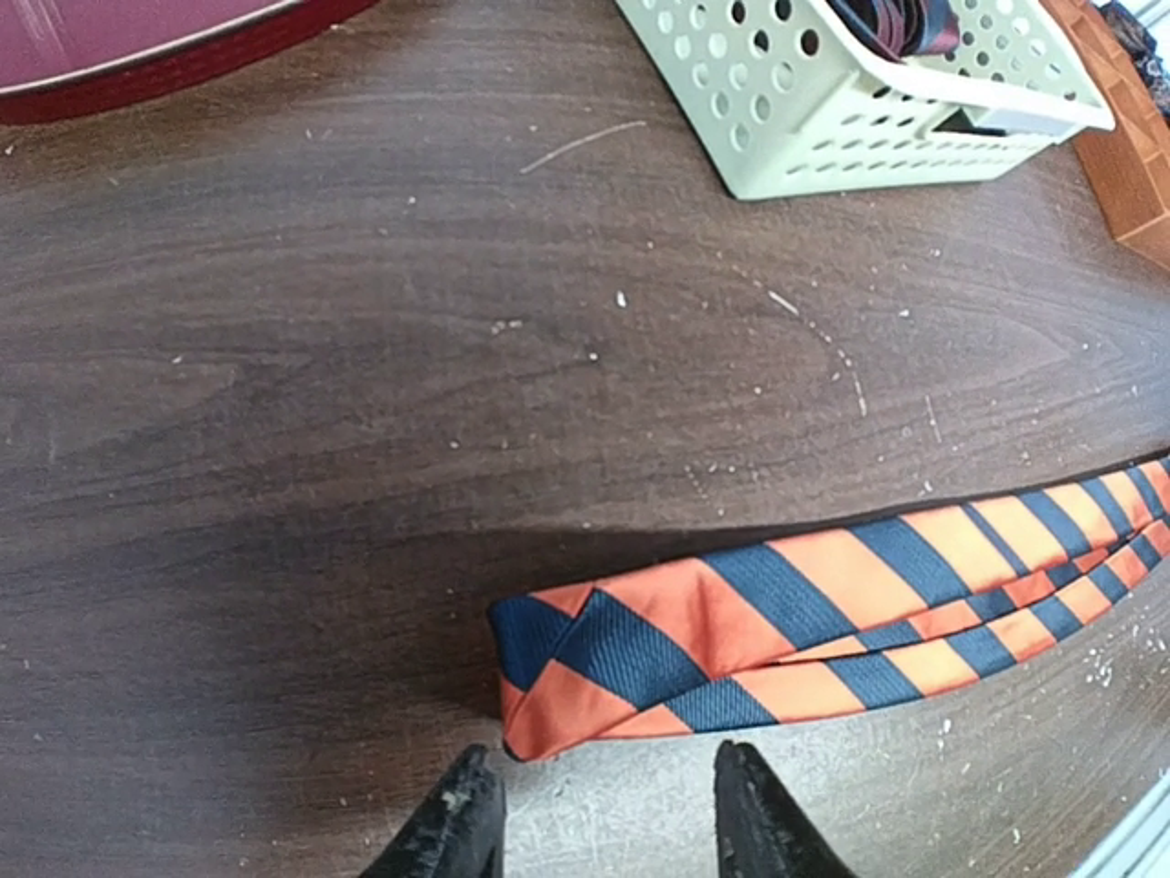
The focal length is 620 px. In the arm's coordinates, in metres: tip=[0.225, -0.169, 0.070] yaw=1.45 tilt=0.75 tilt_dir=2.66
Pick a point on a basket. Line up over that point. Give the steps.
Basket: at (794, 108)
Going straight down, the gripper lands at: (543, 719)
Error right in the picture ≈ 0.059 m
Error up in the picture ≈ 0.166 m
Picture right, in the arm's axes = (cos(yaw), sin(yaw)) = (cos(1.45), sin(1.45)) = (0.121, 0.993)
Picture up, in the arm's axes = (-sin(yaw), cos(yaw)) = (-0.993, 0.121)
Move = error right × picture right + error up × picture up = 0.059 × (0.121, 0.993) + 0.166 × (-0.993, 0.121) = (-0.158, 0.079) m
Goal = tip + move = (0.225, -0.169) + (-0.158, 0.079) = (0.067, -0.090) m
Distance to move = √((-0.158)² + 0.079²) = 0.177 m
Lined up before the move (within 0.02 m)? 0.177 ≥ 0.02, so no
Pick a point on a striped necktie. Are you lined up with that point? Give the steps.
Striped necktie: at (904, 608)
Going straight down, the gripper lands at: (543, 719)
Error right in the picture ≈ 0.122 m
Error up in the picture ≈ 0.025 m
Picture right, in the arm's axes = (cos(yaw), sin(yaw)) = (cos(1.45), sin(1.45)) = (0.121, 0.993)
Picture up, in the arm's axes = (-sin(yaw), cos(yaw)) = (-0.993, 0.121)
Move = error right × picture right + error up × picture up = 0.122 × (0.121, 0.993) + 0.025 × (-0.993, 0.121) = (-0.010, 0.124) m
Goal = tip + move = (0.225, -0.169) + (-0.010, 0.124) = (0.215, -0.045) m
Distance to move = √((-0.010)² + 0.124²) = 0.124 m
Lined up (within 0.02 m)? 0.124 ≥ 0.02, so no
